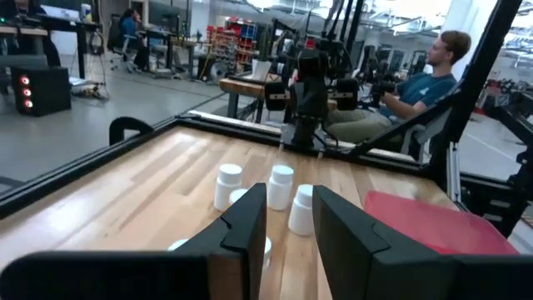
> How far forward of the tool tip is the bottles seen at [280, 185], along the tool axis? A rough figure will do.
30 centimeters.
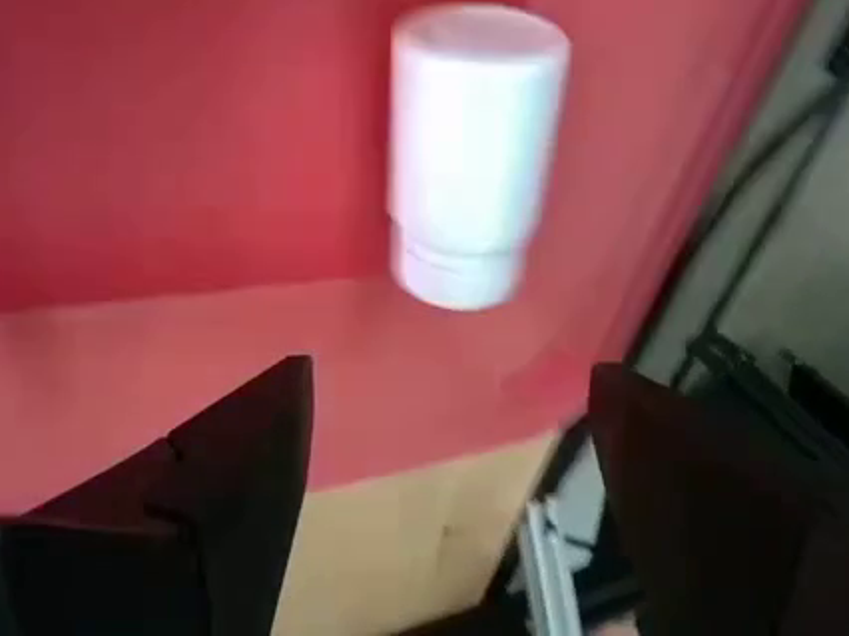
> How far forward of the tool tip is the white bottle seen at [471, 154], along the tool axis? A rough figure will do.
6 centimeters.
